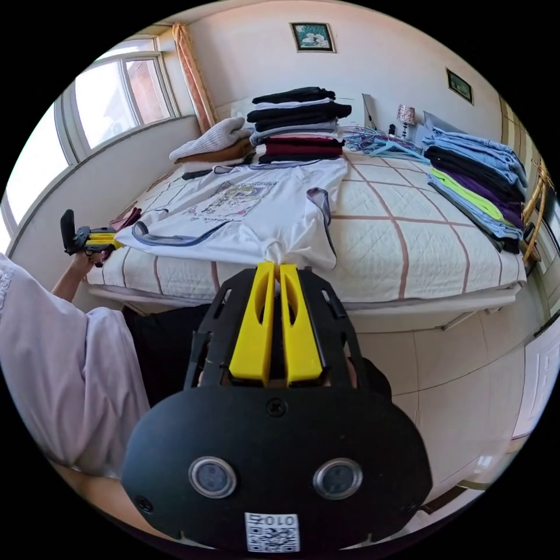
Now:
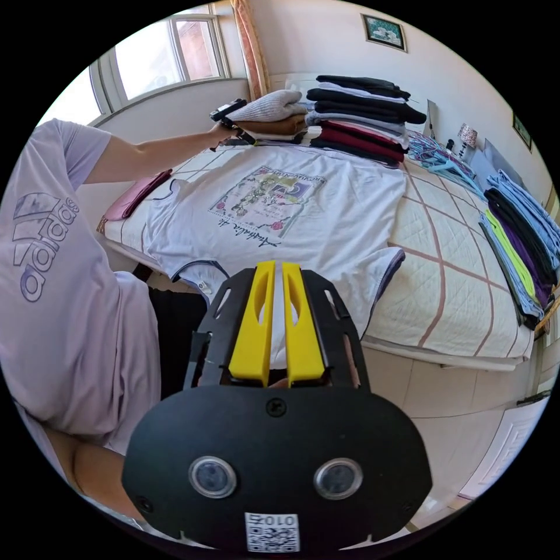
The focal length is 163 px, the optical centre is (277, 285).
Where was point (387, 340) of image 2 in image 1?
[367, 302]
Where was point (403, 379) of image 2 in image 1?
[409, 353]
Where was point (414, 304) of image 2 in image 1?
[377, 257]
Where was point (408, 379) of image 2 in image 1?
[414, 351]
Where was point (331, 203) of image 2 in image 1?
[281, 200]
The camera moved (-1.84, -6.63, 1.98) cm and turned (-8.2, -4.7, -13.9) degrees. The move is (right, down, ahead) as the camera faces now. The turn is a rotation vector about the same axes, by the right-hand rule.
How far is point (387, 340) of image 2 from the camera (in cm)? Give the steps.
Same point in image 1: (367, 302)
Lens distortion: too large to triangulate
Estimated depth ≈ 24.8 cm
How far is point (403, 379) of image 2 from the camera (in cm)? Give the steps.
Same point in image 1: (409, 353)
Lens distortion: too large to triangulate
Estimated depth ≈ 55.7 cm
